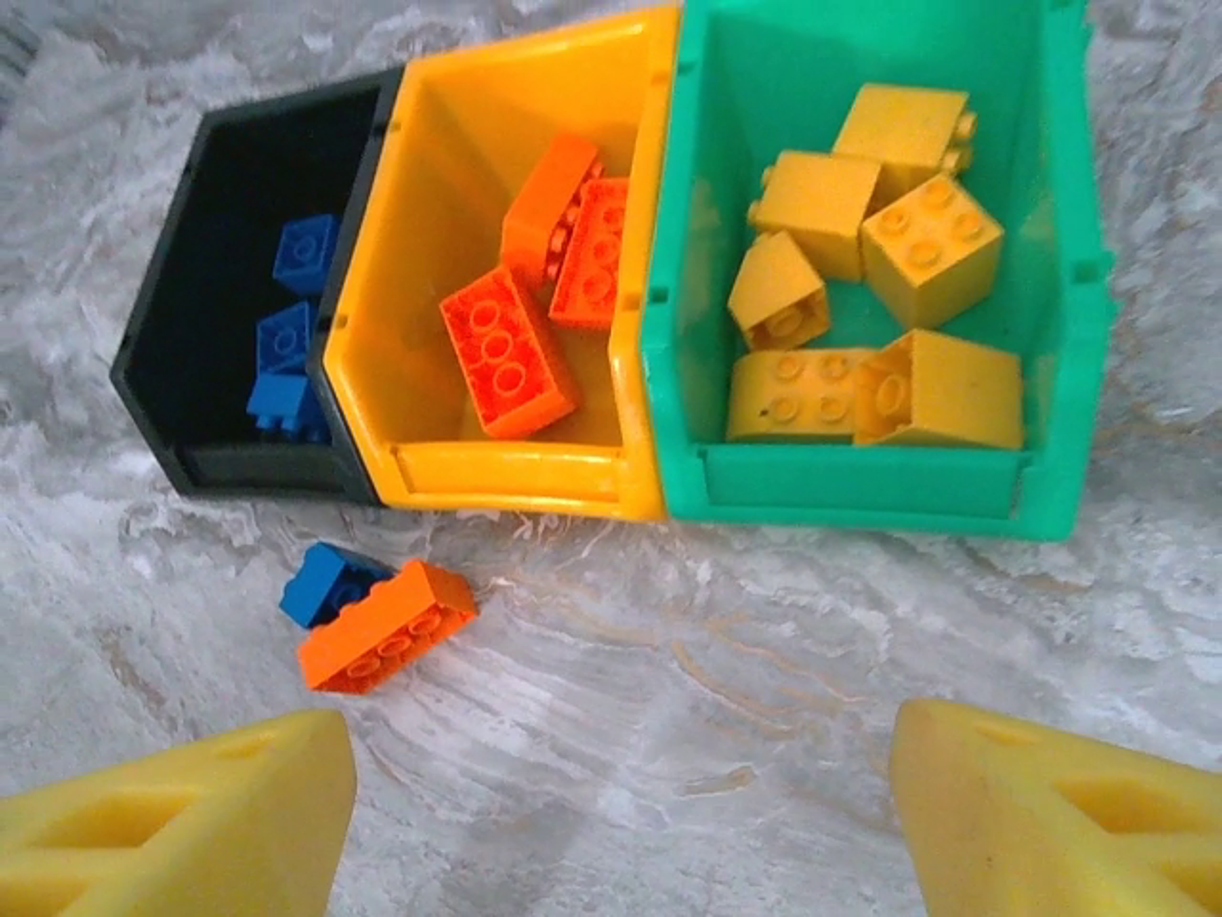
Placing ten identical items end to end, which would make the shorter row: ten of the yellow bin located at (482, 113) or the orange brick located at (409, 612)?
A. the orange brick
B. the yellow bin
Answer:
A. the orange brick
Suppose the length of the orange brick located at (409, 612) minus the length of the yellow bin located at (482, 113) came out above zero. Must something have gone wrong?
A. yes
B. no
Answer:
A. yes
